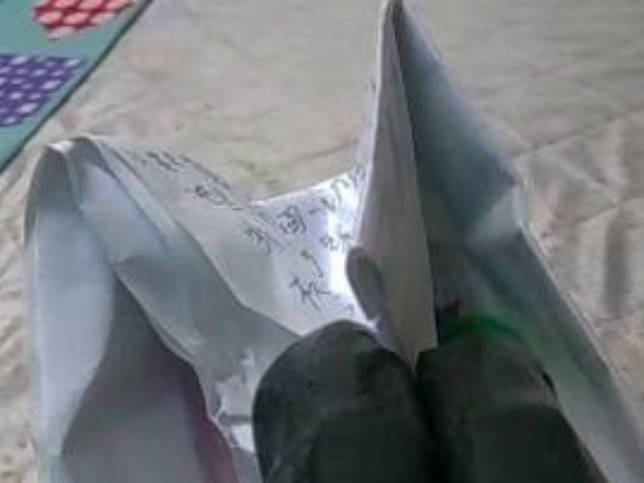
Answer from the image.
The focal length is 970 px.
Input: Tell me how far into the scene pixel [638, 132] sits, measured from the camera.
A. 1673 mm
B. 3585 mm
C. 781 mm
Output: C
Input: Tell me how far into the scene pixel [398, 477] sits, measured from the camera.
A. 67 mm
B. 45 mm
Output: A
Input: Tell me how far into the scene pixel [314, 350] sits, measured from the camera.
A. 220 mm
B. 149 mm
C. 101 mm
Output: C
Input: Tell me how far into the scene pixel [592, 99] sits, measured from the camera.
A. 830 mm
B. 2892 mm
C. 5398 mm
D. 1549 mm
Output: A
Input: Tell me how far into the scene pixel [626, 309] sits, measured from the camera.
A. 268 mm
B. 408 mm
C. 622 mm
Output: C
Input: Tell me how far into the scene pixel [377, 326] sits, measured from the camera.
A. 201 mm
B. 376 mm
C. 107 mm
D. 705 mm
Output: C
